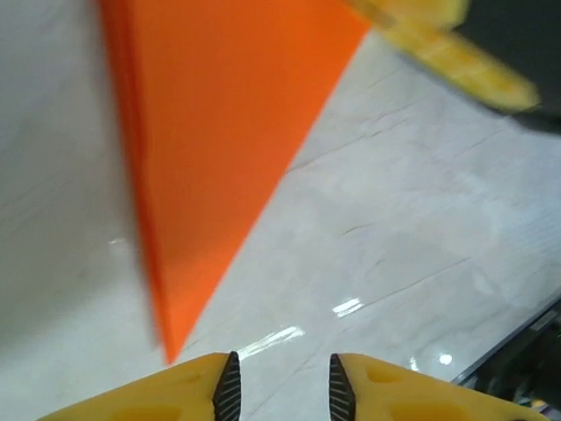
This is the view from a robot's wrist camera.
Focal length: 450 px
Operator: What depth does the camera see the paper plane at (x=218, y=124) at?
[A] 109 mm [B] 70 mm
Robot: [A] 109 mm
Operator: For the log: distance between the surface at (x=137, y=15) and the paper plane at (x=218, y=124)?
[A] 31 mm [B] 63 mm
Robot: [A] 31 mm
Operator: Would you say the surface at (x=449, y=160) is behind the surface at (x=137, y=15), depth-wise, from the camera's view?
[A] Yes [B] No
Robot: [A] Yes
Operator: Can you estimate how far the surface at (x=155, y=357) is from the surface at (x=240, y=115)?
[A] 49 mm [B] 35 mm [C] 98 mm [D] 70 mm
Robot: [D] 70 mm
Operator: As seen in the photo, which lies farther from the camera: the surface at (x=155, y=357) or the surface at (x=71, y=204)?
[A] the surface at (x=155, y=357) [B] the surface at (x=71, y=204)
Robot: [A] the surface at (x=155, y=357)
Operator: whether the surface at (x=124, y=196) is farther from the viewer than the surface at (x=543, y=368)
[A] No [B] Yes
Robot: [A] No
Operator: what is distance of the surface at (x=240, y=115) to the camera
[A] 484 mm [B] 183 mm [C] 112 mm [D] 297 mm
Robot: [C] 112 mm
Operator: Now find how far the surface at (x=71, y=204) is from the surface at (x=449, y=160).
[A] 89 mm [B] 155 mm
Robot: [B] 155 mm
